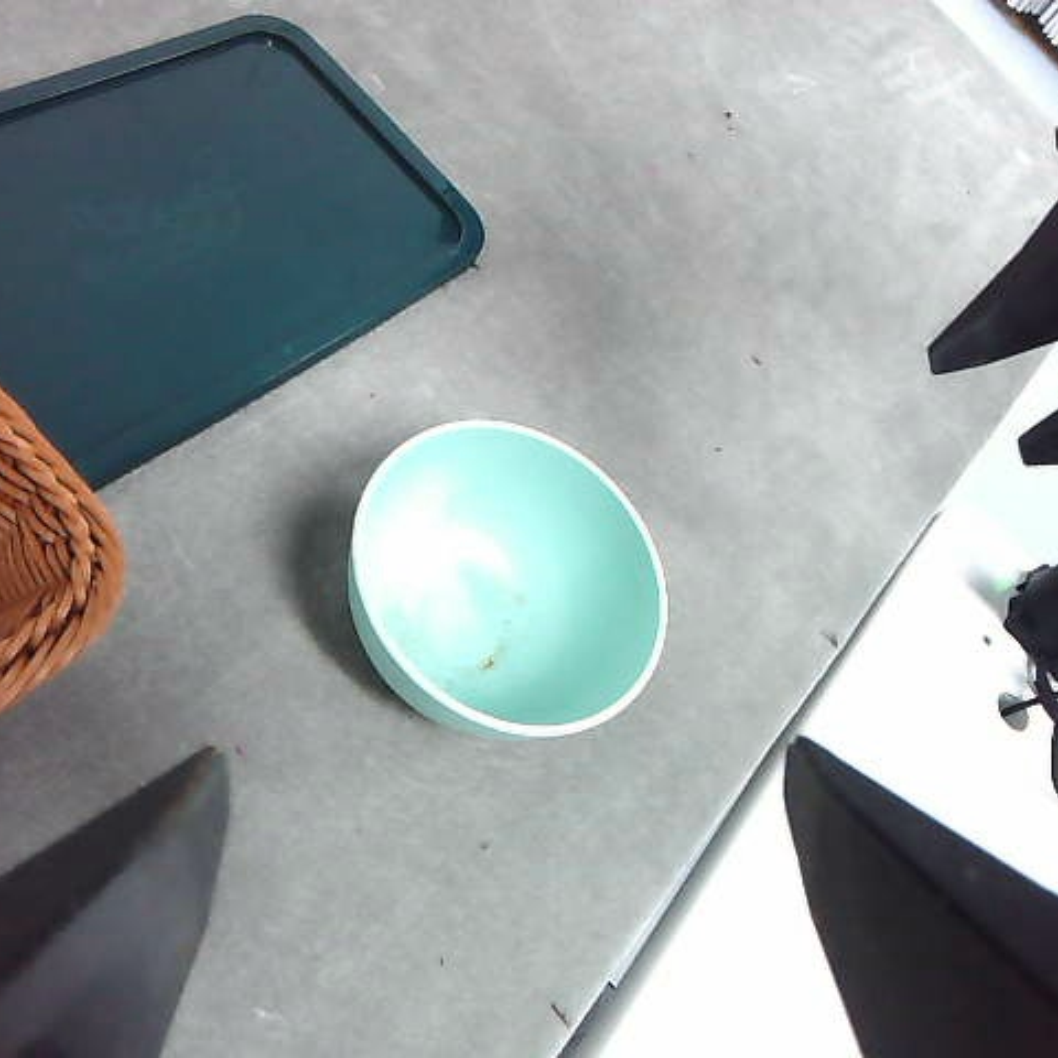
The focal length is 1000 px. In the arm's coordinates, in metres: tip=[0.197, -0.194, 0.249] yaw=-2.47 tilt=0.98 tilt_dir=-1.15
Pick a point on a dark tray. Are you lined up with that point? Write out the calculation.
Dark tray: at (144, 245)
Where the gripper would land if it went straight down: (246, 1020)
Gap right in the image: about -0.084 m
Gap up in the image: about 0.279 m
Image right, in the arm's axes = (cos(yaw), sin(yaw)) = (cos(-2.47), sin(-2.47)) = (-0.783, -0.622)
Image up, in the arm's axes = (-sin(yaw), cos(yaw)) = (0.622, -0.783)
Move = gap right * image right + gap up * image up = -0.084 * (-0.783, -0.622) + 0.279 * (0.622, -0.783) = (0.239, -0.166) m
New position = tip + move = (0.197, -0.194) + (0.239, -0.166) = (0.436, -0.360) m
Distance to move = sqrt(0.239^2 + (-0.166)^2) = 0.291 m
Lined up (within 0.02 m)? 0.291 >= 0.02, so no
